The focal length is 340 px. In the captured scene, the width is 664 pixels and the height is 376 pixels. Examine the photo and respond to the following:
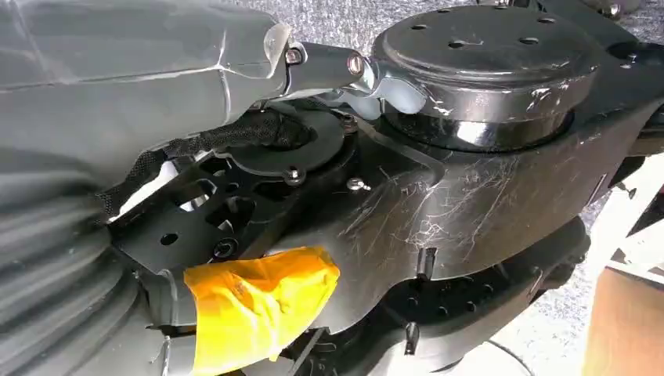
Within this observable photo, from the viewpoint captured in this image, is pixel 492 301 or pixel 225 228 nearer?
pixel 225 228

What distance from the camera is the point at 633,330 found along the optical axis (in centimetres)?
43.4

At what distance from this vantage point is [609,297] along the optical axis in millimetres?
463

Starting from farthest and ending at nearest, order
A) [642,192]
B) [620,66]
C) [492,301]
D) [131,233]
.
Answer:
[642,192]
[492,301]
[620,66]
[131,233]

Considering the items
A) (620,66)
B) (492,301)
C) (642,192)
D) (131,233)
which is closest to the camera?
(131,233)

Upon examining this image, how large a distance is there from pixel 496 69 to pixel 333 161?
0.237ft

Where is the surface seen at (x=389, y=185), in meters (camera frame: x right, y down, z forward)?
(0.022, -0.002, 0.142)

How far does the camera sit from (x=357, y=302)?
0.525 feet

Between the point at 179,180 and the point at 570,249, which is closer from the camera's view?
the point at 179,180

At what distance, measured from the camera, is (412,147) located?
15.5 cm

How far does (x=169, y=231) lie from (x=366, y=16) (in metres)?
0.524

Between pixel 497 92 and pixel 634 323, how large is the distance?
1.649 feet

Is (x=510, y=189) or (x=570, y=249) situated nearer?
(x=510, y=189)

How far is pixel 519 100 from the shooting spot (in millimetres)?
128

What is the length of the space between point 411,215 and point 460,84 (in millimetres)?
59

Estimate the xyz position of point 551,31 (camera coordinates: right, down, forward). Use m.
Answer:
(0.091, -0.068, 0.142)

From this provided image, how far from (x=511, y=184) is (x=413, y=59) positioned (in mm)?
70

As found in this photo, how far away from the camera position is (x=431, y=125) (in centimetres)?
15.0

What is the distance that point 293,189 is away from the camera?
13.0 cm

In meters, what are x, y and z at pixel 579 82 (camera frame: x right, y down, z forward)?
(0.093, -0.042, 0.129)

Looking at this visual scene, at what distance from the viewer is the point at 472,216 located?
157 millimetres

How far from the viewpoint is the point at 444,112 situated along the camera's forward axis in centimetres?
13.9
